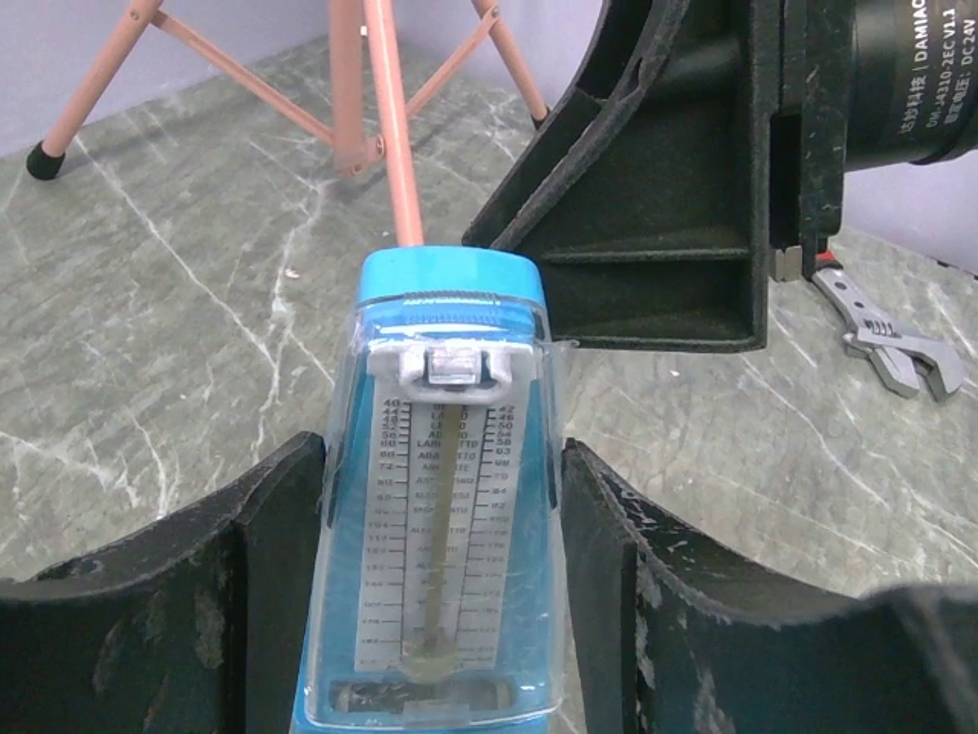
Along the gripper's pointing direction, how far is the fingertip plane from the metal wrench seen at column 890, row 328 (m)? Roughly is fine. About 0.22 m.
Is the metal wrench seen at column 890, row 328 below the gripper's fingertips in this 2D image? No.
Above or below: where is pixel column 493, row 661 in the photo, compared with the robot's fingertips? Pixel column 493, row 661 appears below the robot's fingertips in the photo.
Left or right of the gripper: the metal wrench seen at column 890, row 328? Confirmed: right.
